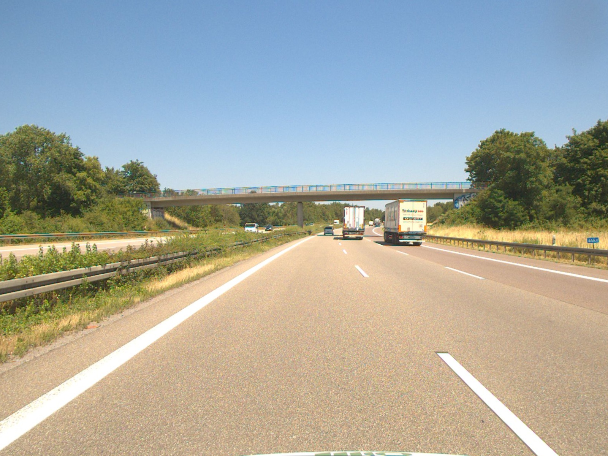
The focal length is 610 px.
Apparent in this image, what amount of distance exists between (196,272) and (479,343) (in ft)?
42.7

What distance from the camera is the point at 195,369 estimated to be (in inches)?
261

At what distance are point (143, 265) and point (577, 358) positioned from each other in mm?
12067

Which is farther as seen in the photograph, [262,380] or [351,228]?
[351,228]

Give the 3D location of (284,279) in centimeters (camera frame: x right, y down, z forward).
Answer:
(-55, 141, 1778)

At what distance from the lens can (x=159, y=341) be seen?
8252 mm

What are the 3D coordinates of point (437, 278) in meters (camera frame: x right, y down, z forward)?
(4.11, 1.49, 18.70)

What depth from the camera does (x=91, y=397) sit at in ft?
18.1

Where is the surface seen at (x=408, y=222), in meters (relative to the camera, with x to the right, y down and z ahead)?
(9.21, -0.44, 53.82)

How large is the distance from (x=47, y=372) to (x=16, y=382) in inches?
15.6

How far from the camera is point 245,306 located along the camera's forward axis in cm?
1181

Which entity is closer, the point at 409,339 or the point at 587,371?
the point at 587,371

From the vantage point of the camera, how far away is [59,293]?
11375 millimetres

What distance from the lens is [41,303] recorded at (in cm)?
1108

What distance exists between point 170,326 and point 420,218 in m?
46.1

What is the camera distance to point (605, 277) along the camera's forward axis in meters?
19.8

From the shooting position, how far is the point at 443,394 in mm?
5522

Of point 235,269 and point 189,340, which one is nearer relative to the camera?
point 189,340

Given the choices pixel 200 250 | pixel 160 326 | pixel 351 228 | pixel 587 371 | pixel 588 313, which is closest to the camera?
pixel 587 371

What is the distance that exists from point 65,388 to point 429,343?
4.51 meters

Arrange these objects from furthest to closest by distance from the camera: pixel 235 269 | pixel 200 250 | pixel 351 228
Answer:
pixel 351 228 → pixel 200 250 → pixel 235 269

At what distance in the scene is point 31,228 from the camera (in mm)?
56057

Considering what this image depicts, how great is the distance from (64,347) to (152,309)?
3.53 meters
